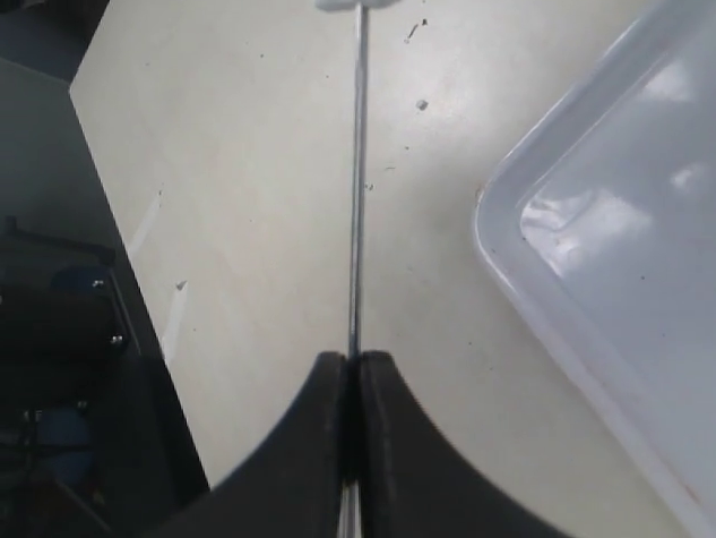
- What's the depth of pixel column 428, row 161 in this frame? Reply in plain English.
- Its depth is about 11.3 inches.
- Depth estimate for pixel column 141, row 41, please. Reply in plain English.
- Roughly 23.4 inches.
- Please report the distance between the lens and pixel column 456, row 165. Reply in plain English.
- That's 10.8 inches.
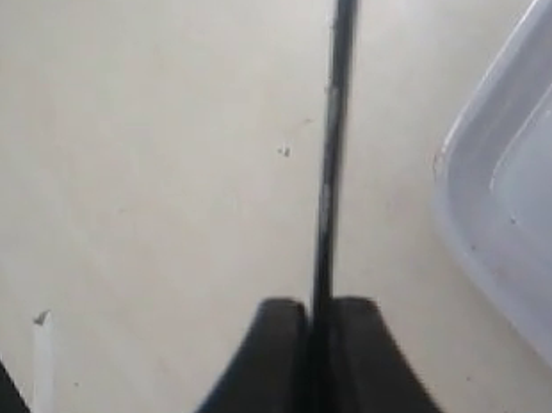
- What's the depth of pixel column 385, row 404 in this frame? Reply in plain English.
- Its depth is about 3.5 inches.
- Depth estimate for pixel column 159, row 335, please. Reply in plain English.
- Roughly 15.6 inches.
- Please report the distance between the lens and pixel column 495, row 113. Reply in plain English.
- That's 10.0 inches.
